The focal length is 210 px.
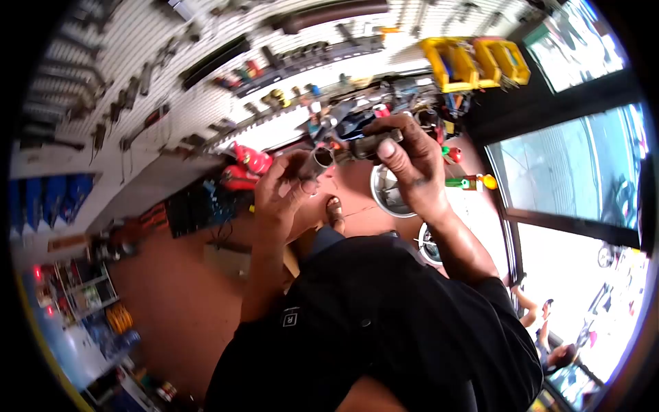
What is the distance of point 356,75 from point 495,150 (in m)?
1.25

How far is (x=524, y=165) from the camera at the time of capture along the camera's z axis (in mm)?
1148

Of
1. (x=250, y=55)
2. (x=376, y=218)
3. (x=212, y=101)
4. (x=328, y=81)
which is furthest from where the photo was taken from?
(x=376, y=218)

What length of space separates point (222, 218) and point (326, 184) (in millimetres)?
689

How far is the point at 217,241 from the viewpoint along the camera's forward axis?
3.541ft

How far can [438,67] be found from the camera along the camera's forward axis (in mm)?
470

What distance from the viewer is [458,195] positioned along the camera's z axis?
139.0 centimetres

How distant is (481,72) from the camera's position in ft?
1.55

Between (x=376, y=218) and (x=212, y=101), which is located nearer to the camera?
(x=212, y=101)

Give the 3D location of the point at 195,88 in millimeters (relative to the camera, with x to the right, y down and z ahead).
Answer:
(-349, -296, 392)

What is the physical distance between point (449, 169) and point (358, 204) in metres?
0.67

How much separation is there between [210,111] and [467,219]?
5.461 feet

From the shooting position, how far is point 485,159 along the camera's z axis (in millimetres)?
1245

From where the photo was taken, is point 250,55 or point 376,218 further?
point 376,218

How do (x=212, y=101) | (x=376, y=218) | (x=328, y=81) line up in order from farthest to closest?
(x=376, y=218), (x=328, y=81), (x=212, y=101)

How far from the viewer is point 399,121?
0.613ft

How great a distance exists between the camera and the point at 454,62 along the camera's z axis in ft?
1.53

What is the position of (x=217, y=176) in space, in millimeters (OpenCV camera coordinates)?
(-643, -163, 1055)

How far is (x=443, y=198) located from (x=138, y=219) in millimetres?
1895

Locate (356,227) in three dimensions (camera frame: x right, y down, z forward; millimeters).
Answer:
(147, 138, 1300)

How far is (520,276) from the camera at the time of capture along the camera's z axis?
126.4 cm

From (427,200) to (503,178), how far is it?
61.47 inches
